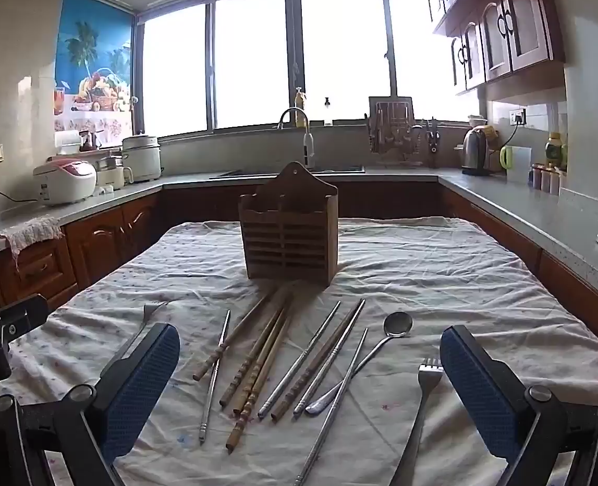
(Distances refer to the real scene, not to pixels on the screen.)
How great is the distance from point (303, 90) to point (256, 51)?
0.487 meters

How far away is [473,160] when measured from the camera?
1365 millimetres

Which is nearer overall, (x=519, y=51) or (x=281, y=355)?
(x=281, y=355)

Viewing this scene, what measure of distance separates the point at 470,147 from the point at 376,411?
1.494 meters

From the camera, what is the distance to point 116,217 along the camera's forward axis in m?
1.290

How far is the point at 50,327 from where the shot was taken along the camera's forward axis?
0.365m

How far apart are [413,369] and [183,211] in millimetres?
1589

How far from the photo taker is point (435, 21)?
1479 millimetres

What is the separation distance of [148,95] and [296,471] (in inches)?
109.56

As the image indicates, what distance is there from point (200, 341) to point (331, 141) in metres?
1.781

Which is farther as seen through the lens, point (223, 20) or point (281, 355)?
point (223, 20)

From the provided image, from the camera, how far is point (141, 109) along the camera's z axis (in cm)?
227.1

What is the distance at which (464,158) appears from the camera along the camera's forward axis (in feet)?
4.622

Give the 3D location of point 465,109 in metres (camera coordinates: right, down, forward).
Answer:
(1.149, -0.918, 1.864)

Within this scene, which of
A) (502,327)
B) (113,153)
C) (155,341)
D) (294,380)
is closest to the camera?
(155,341)

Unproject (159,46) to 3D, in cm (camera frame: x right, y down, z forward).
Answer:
(-116.5, -160.9, 210.6)

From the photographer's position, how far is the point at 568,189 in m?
0.750

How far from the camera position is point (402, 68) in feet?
6.208

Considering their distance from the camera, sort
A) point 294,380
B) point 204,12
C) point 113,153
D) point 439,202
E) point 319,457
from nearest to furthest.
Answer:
point 319,457 < point 294,380 < point 439,202 < point 113,153 < point 204,12

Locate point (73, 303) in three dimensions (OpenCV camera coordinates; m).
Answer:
(-0.388, 0.106, 0.447)

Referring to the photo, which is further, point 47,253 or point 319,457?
point 47,253

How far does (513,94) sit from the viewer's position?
1346 millimetres

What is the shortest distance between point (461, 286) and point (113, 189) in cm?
173.1
